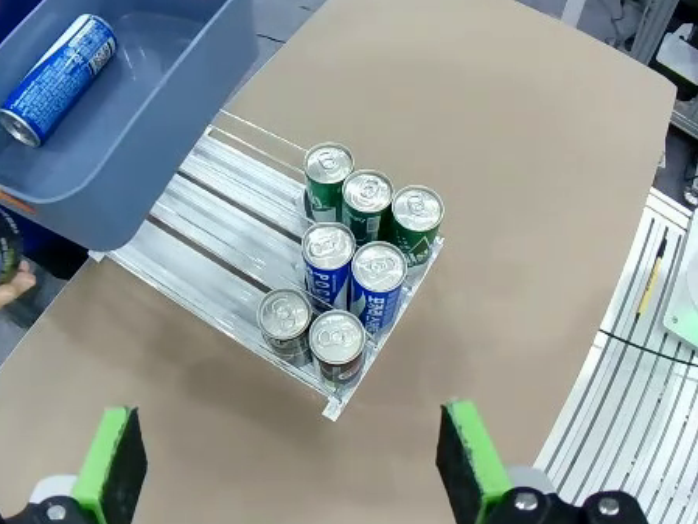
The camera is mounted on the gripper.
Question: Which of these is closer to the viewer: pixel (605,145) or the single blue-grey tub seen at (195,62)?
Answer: the single blue-grey tub seen at (195,62)

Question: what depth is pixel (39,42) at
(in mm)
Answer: about 454 mm

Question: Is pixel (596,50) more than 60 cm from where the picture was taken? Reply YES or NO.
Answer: YES

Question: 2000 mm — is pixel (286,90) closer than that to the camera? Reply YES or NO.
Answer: YES

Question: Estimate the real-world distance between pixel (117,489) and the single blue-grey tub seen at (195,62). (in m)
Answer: about 0.375 m

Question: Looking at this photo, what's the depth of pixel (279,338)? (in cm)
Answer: about 51.0 cm

